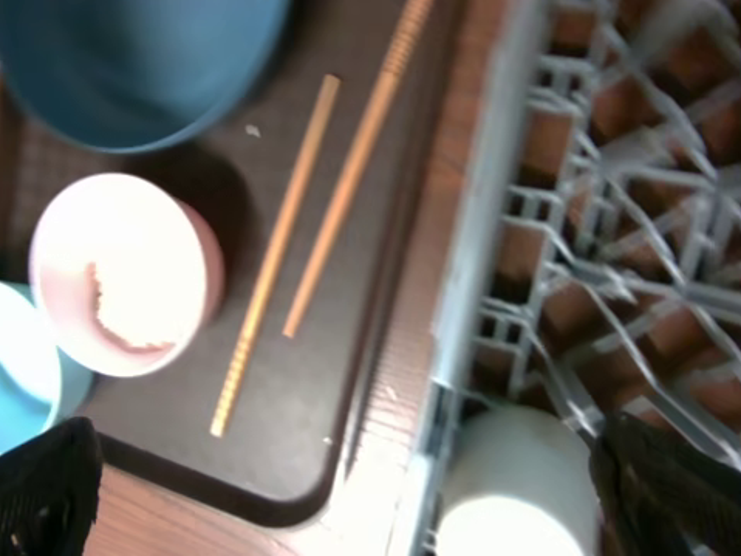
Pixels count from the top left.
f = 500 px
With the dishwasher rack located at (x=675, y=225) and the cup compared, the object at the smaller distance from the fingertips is the dishwasher rack.
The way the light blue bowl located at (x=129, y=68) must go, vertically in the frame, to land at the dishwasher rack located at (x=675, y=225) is down.
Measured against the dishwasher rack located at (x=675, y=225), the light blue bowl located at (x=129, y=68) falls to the left in the image.
